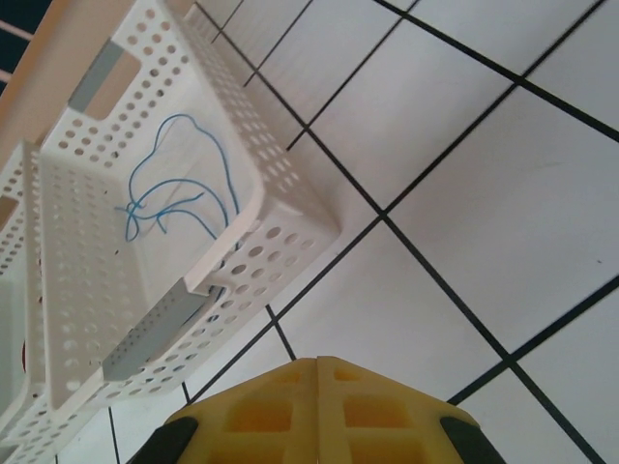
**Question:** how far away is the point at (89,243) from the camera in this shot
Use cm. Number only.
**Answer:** 34.7

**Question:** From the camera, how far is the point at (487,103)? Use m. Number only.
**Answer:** 0.205

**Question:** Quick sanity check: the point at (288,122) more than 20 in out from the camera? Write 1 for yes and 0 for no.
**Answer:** 0

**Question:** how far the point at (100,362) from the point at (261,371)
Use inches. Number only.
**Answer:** 4.9

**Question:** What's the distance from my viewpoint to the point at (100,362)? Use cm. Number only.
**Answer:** 27.7

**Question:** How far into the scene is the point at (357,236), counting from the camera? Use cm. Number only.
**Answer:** 23.3

